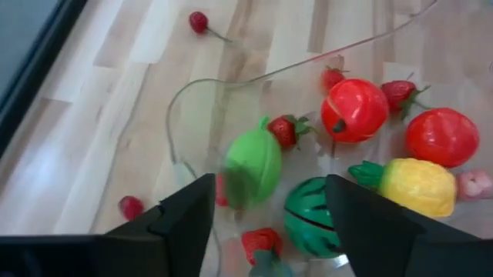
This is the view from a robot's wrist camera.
From the camera's own point of view, is the red cherry seen at (131, 205) toward its right or left?
A. right
B. left
Answer: B
Starting at the red cherry seen at (131, 205) in the picture, which direction, right or left, leads horizontally to the strawberry seen at (263, 238)?
A. right
B. left
Answer: A
